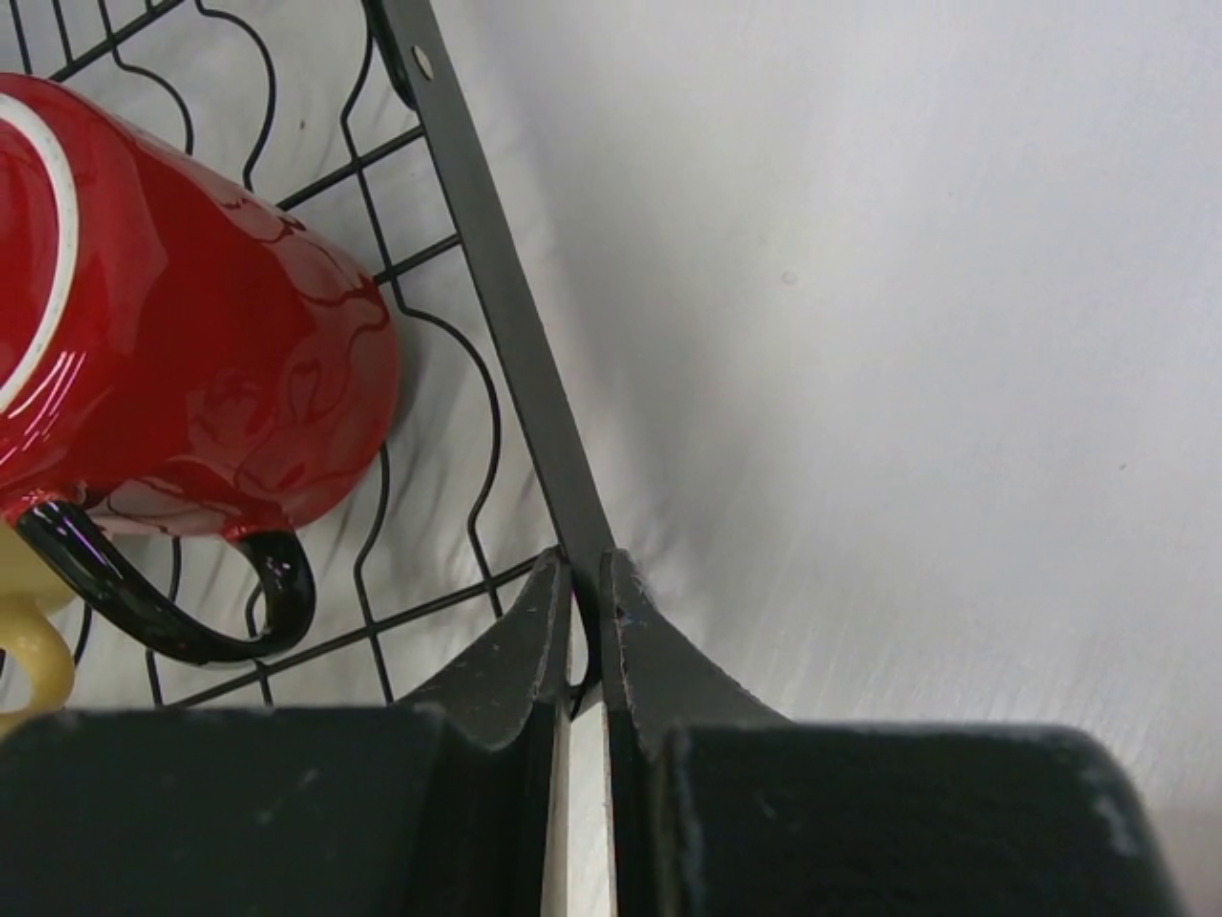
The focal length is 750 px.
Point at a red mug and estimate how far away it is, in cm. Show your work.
Pixel: (201, 354)
Opposite edges: (199, 165), (199, 663)
Span in the image = 663 - 165 = 498 px
Physical span ~ 9.5 cm
Depth = focal length * physical span / span in the image = 750 * 9.5 / 498 = 14.3 cm
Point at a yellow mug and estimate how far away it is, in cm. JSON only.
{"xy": [31, 591], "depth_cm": 19.6}
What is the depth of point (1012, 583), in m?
0.179
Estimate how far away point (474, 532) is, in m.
0.209
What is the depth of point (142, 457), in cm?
12.9
